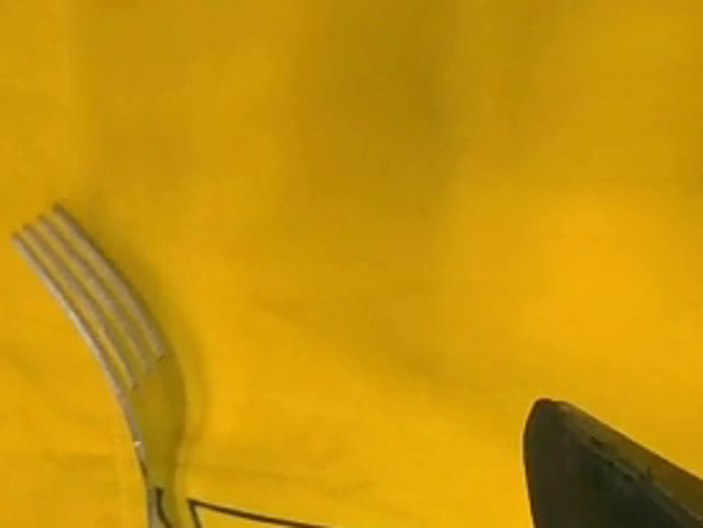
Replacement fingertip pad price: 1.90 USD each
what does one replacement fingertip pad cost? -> One replacement fingertip pad costs 1.90 USD.
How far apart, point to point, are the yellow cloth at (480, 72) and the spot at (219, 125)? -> About 5.4 centimetres
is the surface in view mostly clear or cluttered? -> mostly clear
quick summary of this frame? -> A metal fork lies at the left on a yellow cloth, with a dark gripper finger poking in at the lower right.
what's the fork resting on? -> The fork is on a yellow cloth.
